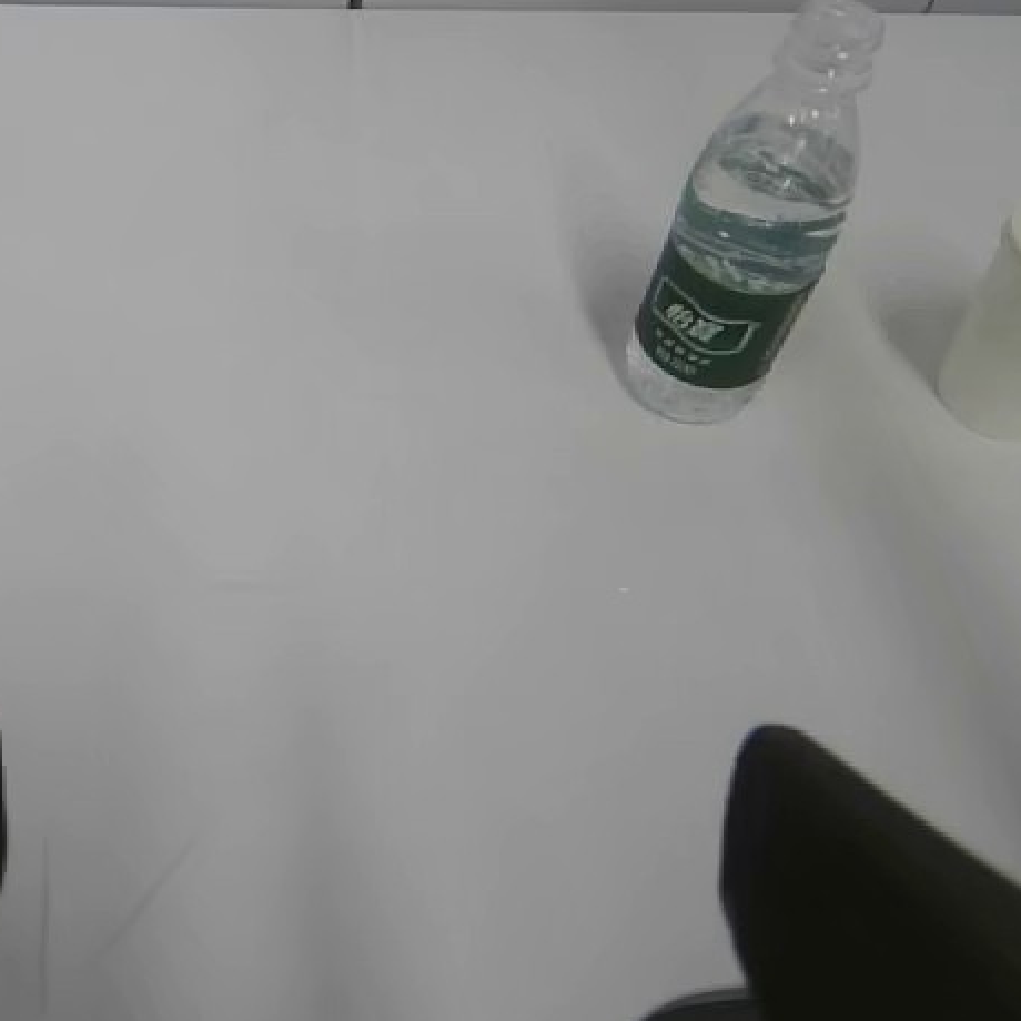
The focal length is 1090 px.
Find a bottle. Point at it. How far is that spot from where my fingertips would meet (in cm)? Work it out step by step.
Where the fingertips would meet: pixel (383, 780), depth ~ 12.0 cm
Bottle: pixel (740, 249), depth ~ 36.3 cm
Forward = object depth - fingertip depth = 36.3 - 12.0 = 24.3 cm
Right of the fingertips ~ 12.2 cm
Down from the fingertips ~ -11.1 cm
Straight-line distance = sqrt(forward**2 + right**2 + down**2) = sqrt(24.3**2 + 12.2**2 + (-11.1)**2) = 29.4 cm
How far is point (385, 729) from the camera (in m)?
0.36
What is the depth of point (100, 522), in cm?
40.6
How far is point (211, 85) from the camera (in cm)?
60.3
